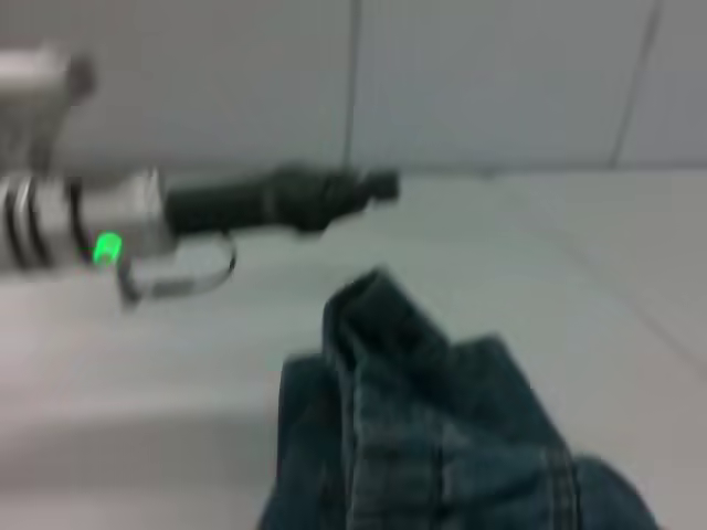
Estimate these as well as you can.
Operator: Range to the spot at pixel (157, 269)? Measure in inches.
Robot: Maybe 25.1 inches.
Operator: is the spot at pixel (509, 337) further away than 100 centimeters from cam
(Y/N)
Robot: N.
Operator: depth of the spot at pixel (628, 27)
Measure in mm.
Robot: Close to 850 millimeters.
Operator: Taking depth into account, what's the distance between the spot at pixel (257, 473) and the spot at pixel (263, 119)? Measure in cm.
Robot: Best guess: 48.5 centimeters.
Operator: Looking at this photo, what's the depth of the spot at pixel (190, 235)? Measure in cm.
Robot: Close to 39.4 centimeters.
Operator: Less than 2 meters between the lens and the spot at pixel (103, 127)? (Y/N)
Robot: Y.
